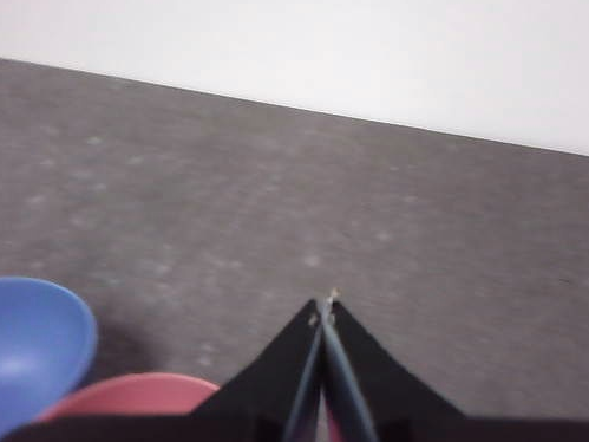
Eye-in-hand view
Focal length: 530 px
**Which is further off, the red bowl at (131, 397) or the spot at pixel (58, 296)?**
The spot at pixel (58, 296).

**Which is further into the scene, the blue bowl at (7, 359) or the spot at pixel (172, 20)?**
The spot at pixel (172, 20).

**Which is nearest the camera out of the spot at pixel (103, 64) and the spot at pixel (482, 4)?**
The spot at pixel (482, 4).

